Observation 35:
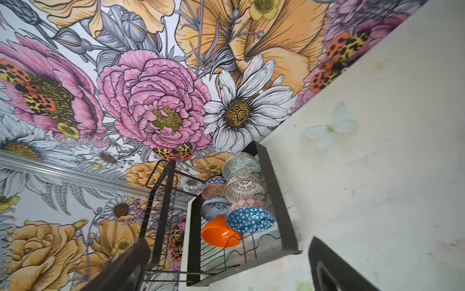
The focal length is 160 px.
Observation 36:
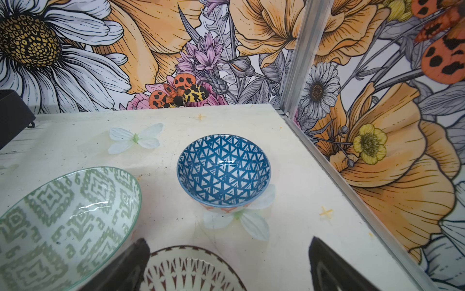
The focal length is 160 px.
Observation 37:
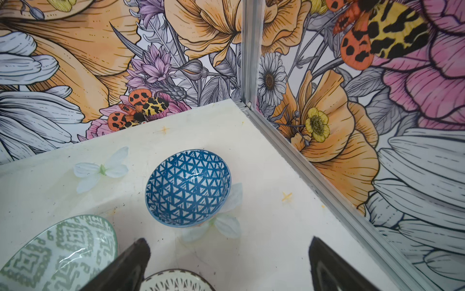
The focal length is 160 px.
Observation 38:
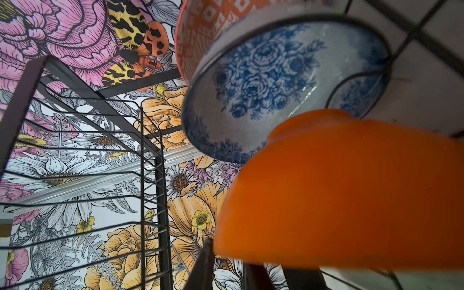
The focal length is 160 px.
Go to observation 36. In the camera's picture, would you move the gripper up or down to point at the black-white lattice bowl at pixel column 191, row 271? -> Down
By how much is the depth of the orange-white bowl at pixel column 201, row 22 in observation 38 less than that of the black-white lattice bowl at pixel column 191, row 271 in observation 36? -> 3cm
